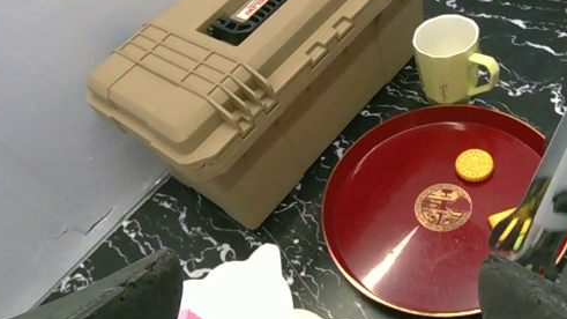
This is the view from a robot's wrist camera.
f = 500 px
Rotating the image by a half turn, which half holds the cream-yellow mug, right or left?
Left

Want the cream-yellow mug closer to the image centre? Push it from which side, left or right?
Right

